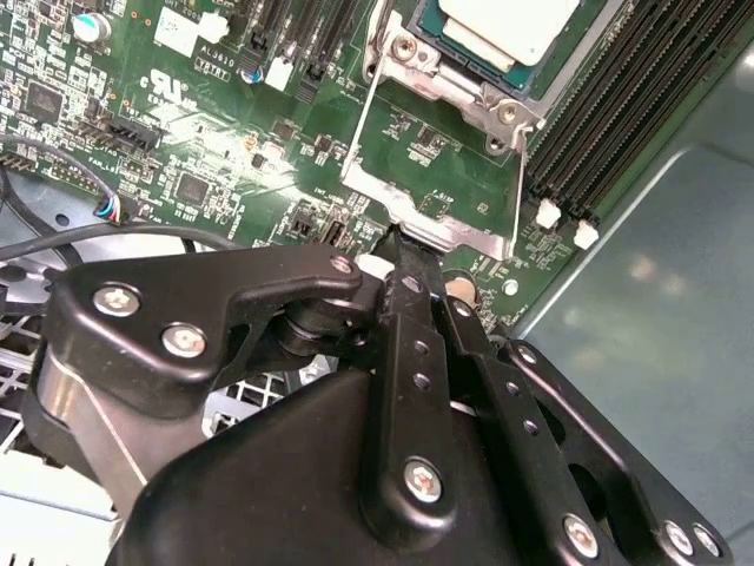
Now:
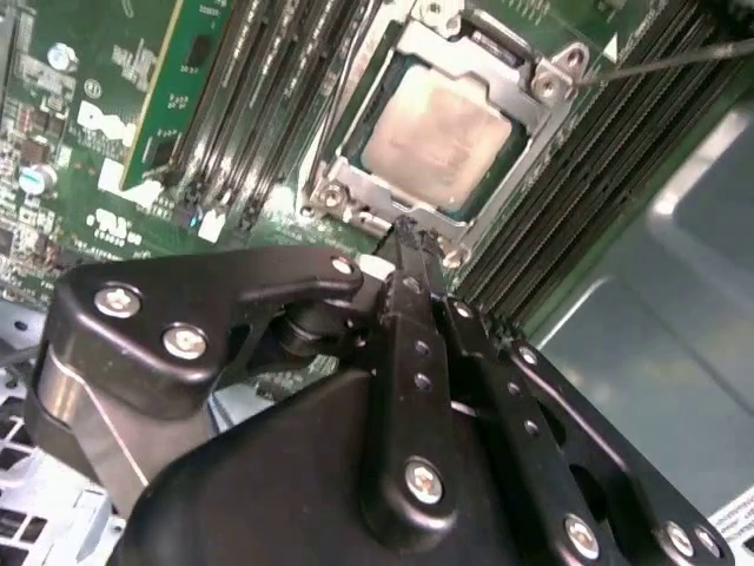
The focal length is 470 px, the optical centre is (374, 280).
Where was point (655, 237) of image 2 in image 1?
[748, 93]
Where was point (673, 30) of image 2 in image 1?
out of view
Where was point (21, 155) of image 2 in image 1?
[74, 2]
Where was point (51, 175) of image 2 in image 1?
[105, 24]
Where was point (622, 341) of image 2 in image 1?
[715, 200]
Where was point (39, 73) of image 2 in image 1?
out of view
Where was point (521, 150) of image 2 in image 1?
out of view
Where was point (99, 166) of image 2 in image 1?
[156, 16]
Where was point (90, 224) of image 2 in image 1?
[143, 87]
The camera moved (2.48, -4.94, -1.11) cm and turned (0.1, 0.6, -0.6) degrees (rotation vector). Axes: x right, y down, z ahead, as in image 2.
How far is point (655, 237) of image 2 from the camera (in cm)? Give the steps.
In image 1: (748, 93)
Lens distortion: small
Corrected for the turn = (748, 93) rotated by (-0.1, -0.6, 0.6) degrees = (742, 99)
Disparity in y = 99 - 237 = -138 px
Pixels from centre = 99 - 280 = -181 px
Depth = (focal length · move down - pixels from centre · move ahead) / disparity = (470 · (-4.94) - (-181) · (-1.11)) / (-138) = (-2321.8 - 200.91) / (-138) = -2522.71 / (-138) = 18.3 cm
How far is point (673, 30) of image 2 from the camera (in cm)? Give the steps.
In image 1: out of view, so can't triangulate
Depth ≈ 15.4 cm
